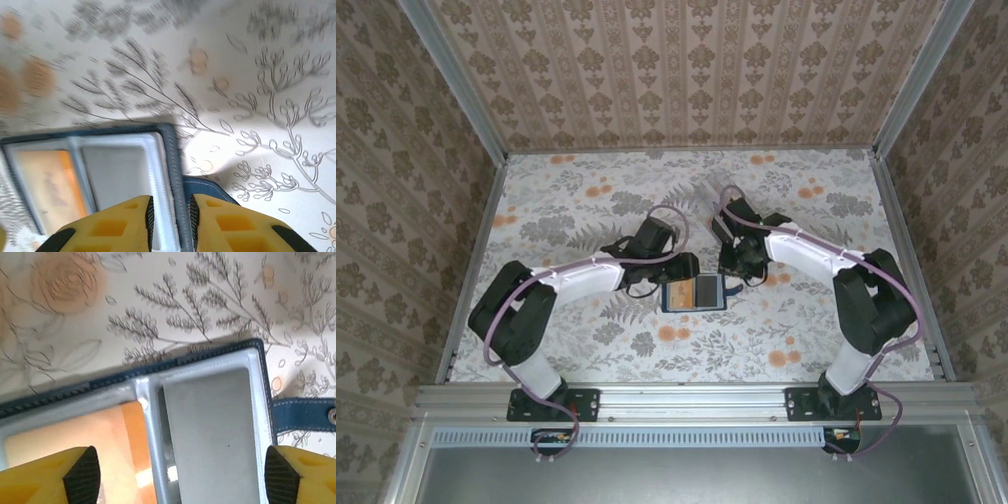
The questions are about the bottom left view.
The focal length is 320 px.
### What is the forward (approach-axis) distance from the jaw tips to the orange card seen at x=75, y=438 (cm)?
~2.5cm

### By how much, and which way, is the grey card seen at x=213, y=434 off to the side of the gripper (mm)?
Right 17mm

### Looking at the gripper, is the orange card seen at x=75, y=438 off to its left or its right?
Left

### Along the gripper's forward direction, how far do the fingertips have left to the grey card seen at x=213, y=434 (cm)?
~5.6cm

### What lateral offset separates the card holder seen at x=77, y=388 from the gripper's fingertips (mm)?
Left 42mm

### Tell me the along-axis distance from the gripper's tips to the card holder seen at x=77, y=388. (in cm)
~4.0cm

